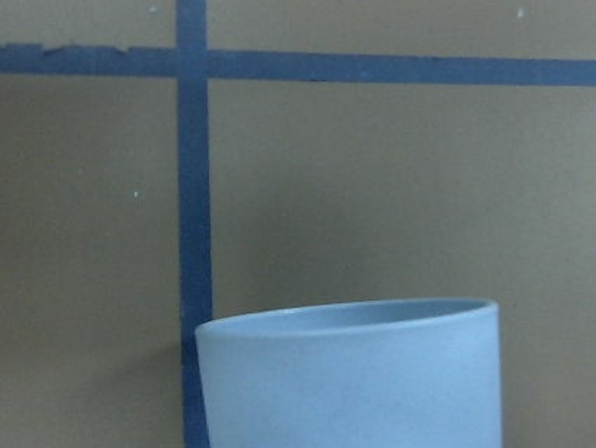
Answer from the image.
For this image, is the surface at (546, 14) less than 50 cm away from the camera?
Yes
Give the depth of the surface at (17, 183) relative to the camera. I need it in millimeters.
Depth: 205 mm.
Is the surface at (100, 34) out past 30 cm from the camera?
No
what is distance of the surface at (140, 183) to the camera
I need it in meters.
0.208 m, roughly.
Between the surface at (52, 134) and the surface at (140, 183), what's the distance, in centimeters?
Approximately 3.0 cm.
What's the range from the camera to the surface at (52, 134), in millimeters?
Maybe 208 mm.
